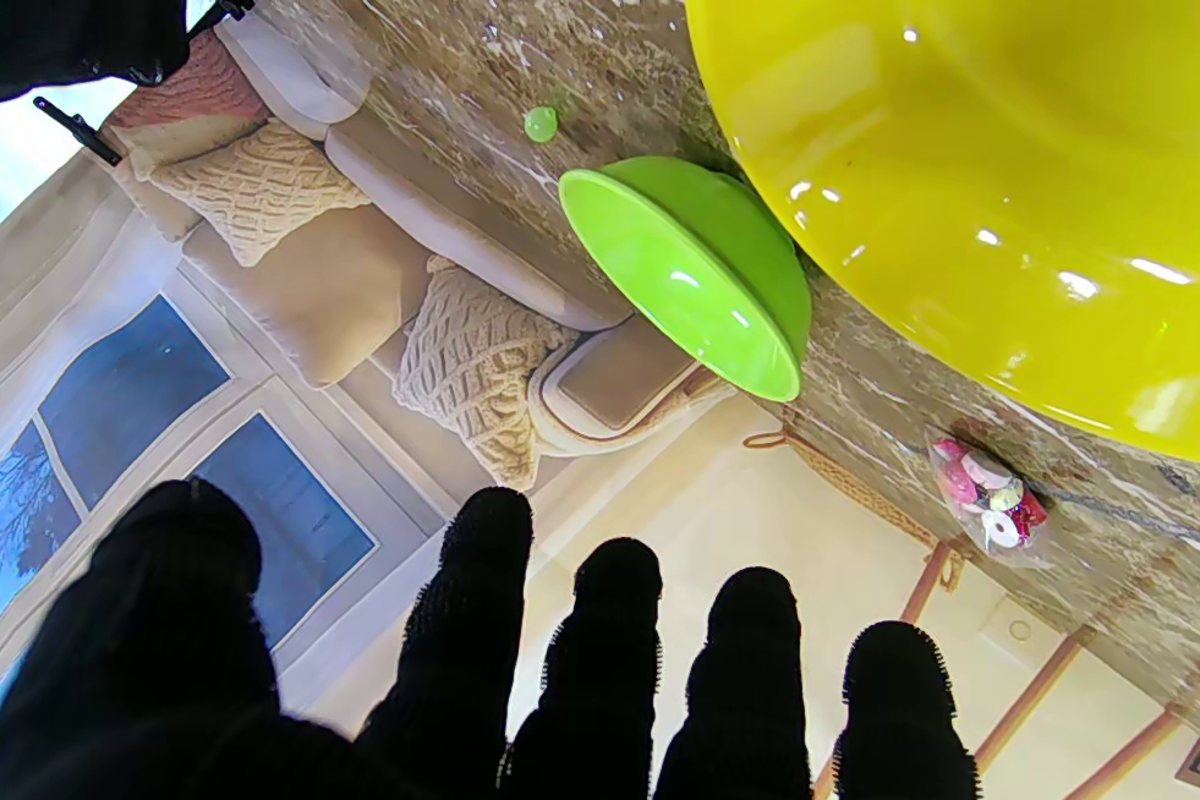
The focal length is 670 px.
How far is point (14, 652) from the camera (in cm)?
67.1
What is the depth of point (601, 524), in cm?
61.3
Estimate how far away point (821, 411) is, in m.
0.451
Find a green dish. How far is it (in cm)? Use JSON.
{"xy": [690, 246], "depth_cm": 24.8}
